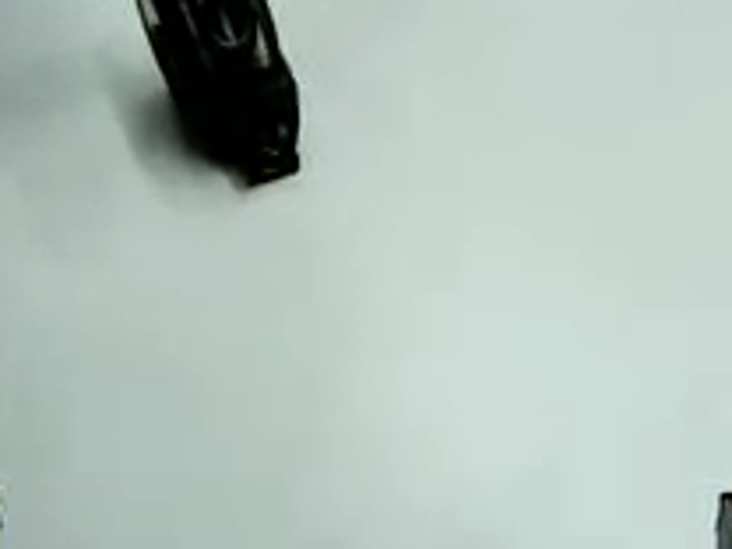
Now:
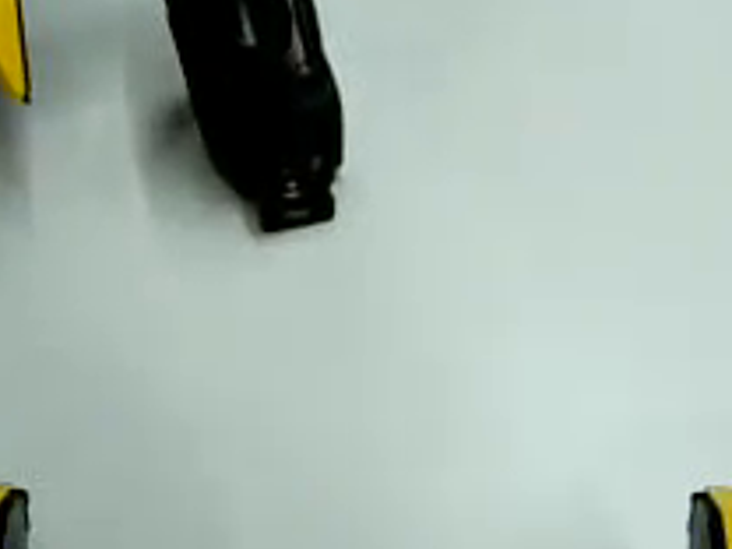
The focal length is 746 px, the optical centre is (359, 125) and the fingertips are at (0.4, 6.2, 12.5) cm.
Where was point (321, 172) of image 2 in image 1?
[287, 138]
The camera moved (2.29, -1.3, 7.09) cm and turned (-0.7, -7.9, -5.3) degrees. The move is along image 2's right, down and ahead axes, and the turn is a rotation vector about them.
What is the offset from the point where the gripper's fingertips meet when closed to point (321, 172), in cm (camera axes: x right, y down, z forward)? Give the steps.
Same point in image 1: (287, 138)
Lens distortion: small
Corrected for the turn = (287, 138) rotated by (0.7, 7.9, 5.3) degrees = (389, 127)
Shift in x = 389 - 321 = 68 px
Pixels from centre = 389 - 359 = 30 px
Depth = (focal length * move right - pixels from centre * move ahead) / shift = (746 * 2.29 - 30 * 7.09) / 68 = (1708.34 - 212.7) / 68 = 1495.64 / 68 = 22.0 cm
Right of the camera = (x - centre x) * depth / focal length = (321 - 359) * 22.0 / 746 = -1.1 cm
Down from the camera = (y - centre y) * depth / focal length = (172 - 125) * 22.0 / 746 = 1.4 cm
From the fingertips = (right, down, depth) - fingertips = (-1.1, 1.4, 22.0) - (0.4, 6.2, 12.5) = (-1.5, -4.8, 9.5) cm
Would the fingertips close on that exact spot? no
